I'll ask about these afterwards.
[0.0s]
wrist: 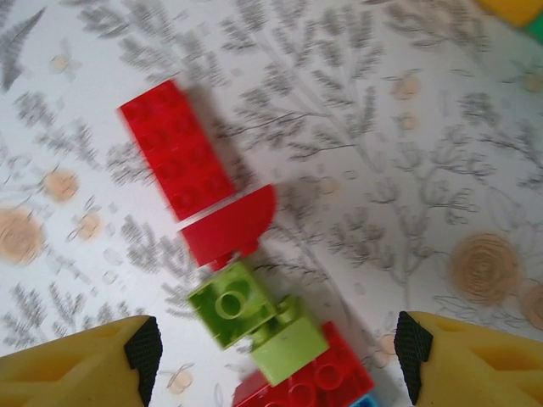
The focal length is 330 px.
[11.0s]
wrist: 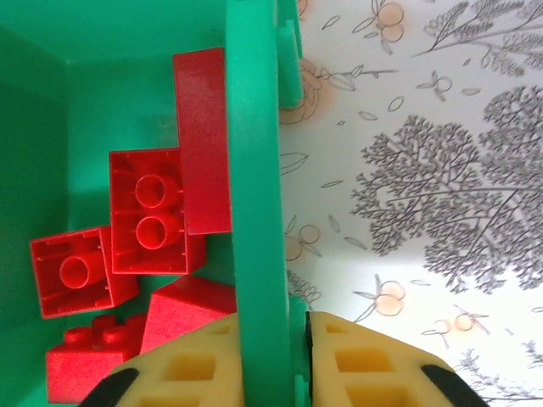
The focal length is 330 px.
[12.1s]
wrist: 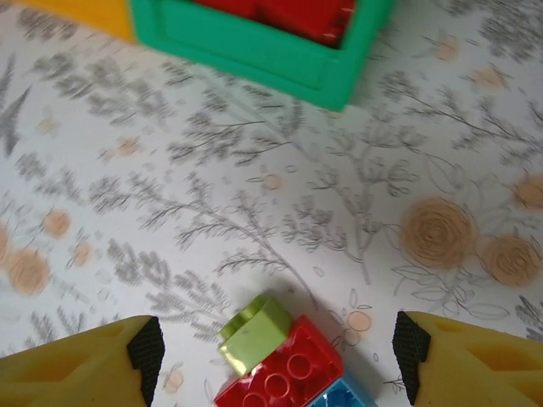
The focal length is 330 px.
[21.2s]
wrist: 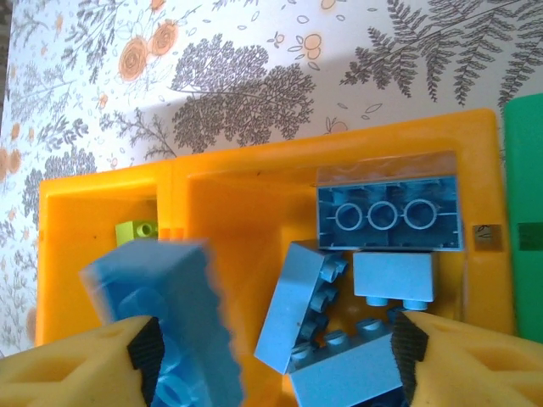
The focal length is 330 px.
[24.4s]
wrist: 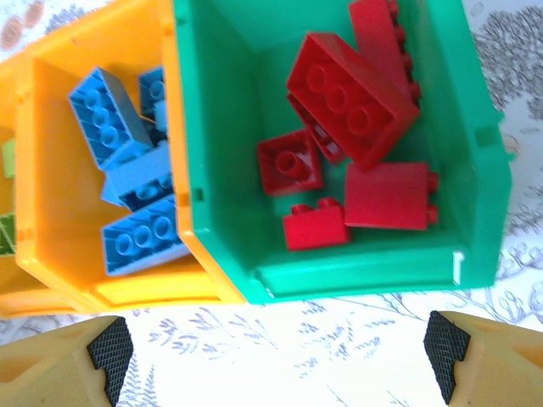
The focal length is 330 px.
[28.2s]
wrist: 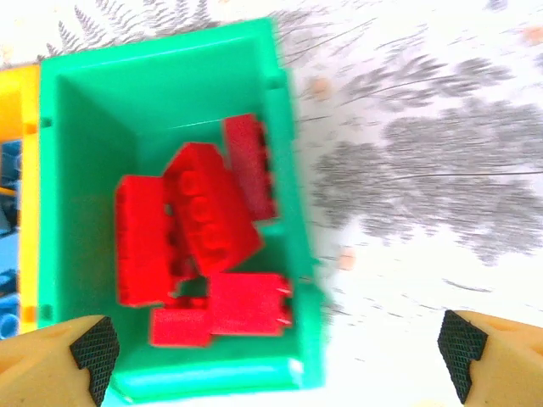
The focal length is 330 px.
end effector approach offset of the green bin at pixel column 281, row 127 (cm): 7.4
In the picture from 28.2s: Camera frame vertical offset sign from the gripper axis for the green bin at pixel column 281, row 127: up
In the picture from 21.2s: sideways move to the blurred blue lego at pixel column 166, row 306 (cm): left 3.3
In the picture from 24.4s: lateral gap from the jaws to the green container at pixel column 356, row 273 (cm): right 3.9
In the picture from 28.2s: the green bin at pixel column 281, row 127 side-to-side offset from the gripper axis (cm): right 0.3
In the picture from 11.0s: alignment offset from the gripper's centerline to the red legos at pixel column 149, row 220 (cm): left 4.9 / up 1.2
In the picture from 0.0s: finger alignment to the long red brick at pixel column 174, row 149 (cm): left 4.9 / up 2.8
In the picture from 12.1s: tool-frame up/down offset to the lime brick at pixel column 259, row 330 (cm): down 5.4
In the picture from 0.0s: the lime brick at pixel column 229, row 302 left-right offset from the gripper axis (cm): left 2.2
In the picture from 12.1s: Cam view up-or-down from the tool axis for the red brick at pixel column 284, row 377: down
